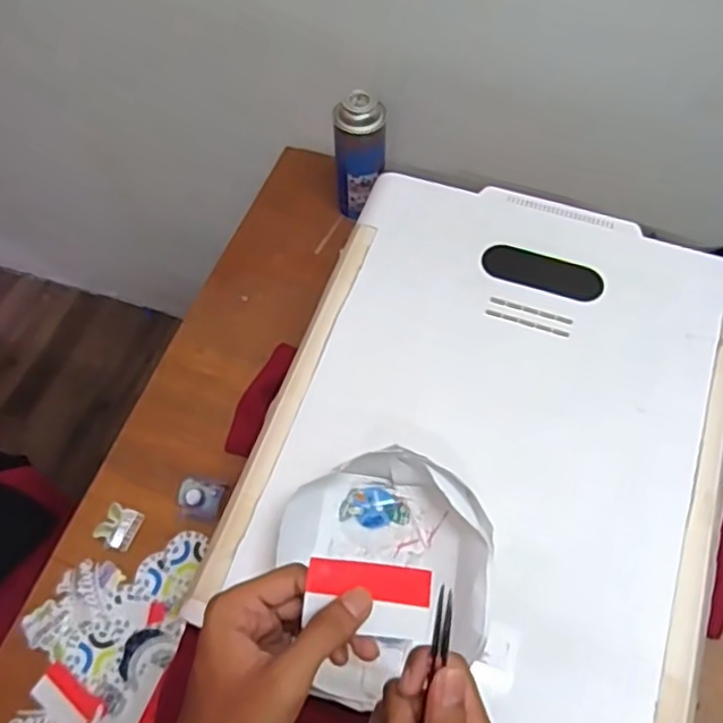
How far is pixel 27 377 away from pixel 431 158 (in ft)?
4.236

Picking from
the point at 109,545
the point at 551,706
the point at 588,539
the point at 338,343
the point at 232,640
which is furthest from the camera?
the point at 109,545

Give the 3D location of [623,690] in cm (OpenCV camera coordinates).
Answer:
(19.8, 24.8, 50.7)

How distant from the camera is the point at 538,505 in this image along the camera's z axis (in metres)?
0.572

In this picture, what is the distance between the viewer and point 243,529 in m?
0.569

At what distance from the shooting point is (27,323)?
1773 millimetres

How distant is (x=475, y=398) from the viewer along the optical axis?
2.041 feet

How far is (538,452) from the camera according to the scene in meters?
0.596

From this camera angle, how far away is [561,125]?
86.6cm

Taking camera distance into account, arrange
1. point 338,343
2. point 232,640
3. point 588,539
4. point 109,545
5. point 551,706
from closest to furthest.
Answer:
point 232,640, point 551,706, point 588,539, point 338,343, point 109,545

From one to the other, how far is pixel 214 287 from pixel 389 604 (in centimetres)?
58.8

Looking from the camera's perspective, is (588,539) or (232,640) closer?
(232,640)

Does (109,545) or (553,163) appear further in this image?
(553,163)

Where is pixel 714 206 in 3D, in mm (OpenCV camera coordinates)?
(460, -201, 875)

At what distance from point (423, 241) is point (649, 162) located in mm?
381

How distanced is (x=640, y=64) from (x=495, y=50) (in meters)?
0.176

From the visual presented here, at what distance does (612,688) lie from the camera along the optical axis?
50.9 cm

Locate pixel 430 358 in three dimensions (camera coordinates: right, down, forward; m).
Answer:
(0.065, -0.003, 0.639)

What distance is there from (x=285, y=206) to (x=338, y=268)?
0.951ft

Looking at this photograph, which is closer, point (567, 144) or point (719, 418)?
point (719, 418)

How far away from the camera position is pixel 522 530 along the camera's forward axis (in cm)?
56.2

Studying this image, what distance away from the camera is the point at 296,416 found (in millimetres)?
616

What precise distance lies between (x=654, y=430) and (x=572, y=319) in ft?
0.420
